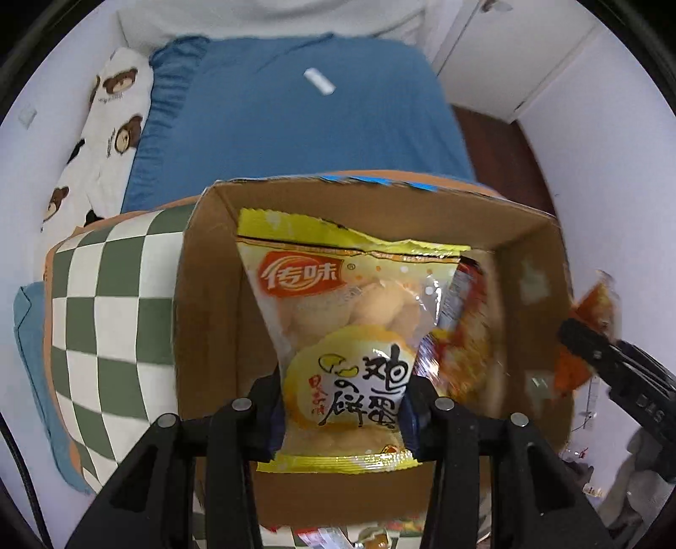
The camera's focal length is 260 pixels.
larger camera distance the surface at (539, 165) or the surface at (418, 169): surface at (539, 165)
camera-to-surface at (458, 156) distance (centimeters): 79.3
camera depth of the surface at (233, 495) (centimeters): 4.2
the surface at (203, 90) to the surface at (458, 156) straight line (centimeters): 96.4
